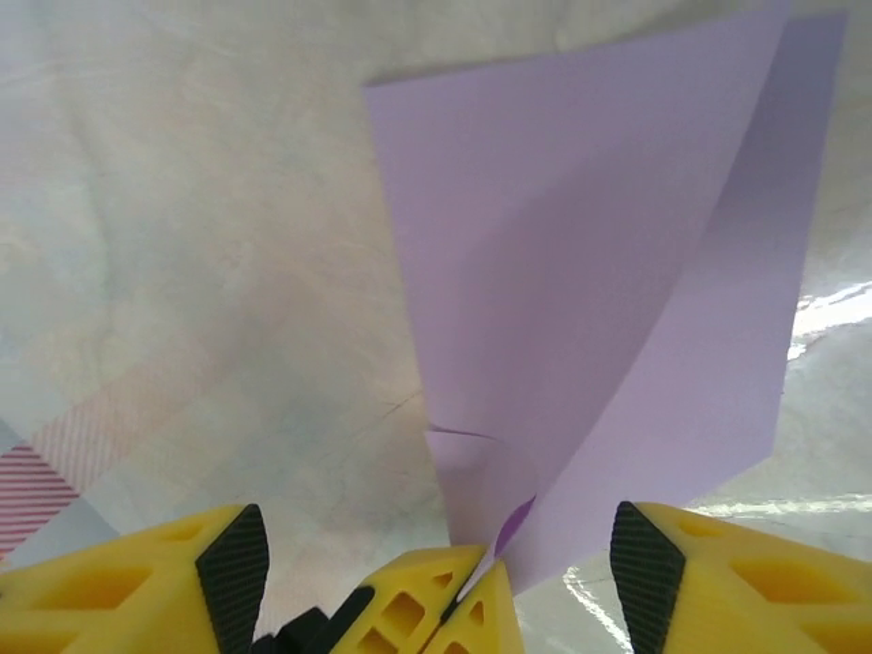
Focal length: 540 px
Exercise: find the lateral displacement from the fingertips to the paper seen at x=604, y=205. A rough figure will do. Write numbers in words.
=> right: four centimetres
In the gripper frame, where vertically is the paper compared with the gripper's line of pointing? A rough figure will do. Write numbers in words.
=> up: four centimetres
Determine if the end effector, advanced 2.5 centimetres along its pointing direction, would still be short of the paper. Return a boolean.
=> true
